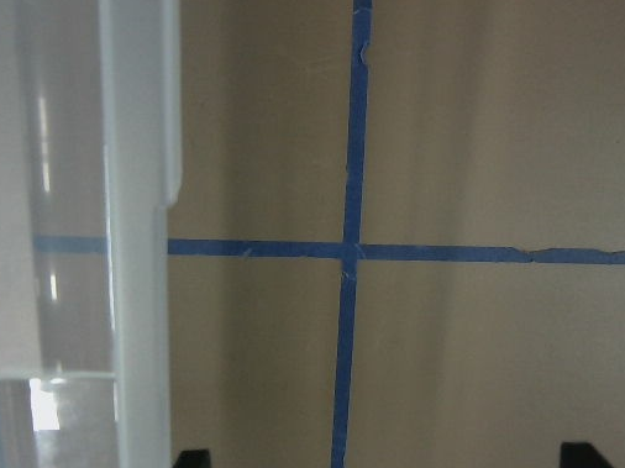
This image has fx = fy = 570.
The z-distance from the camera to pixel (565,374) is 37.9 cm.
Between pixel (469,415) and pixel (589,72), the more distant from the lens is pixel (469,415).
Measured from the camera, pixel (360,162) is 33.6 cm away.
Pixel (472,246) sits 35.2 cm from the camera.
